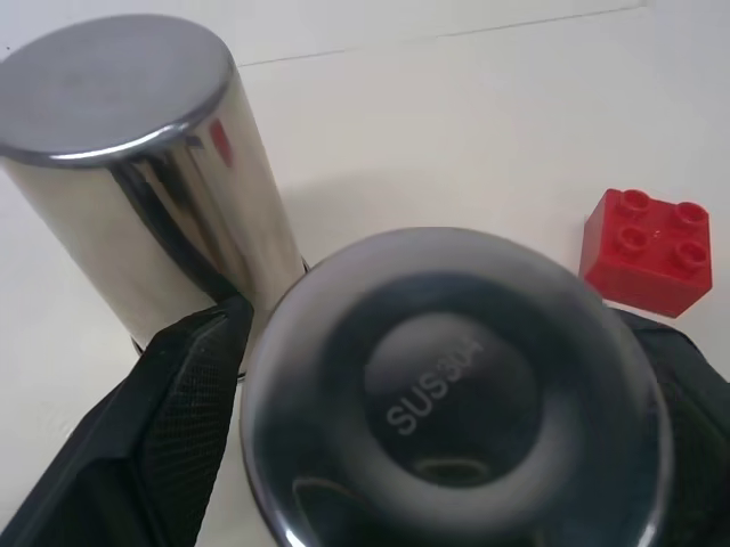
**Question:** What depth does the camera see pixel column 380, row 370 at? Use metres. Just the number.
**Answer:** 0.062

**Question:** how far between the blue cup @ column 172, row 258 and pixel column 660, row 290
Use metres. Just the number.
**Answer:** Not in the image

